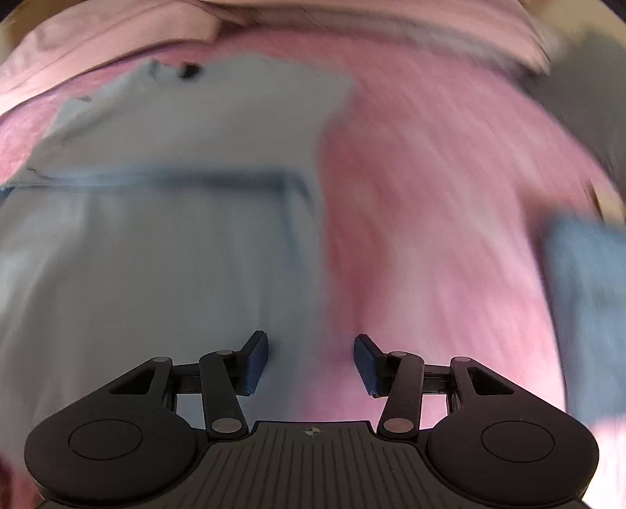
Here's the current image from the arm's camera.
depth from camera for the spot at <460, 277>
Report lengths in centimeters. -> ~19.2 centimeters
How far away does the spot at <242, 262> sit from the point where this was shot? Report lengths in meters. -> ~0.183 meters
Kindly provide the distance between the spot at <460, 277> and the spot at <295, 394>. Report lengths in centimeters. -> ~14.0 centimeters
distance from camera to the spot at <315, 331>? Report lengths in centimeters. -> ~16.8 centimeters
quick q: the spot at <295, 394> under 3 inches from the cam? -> No
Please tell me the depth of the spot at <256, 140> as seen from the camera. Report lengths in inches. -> ~10.3 inches
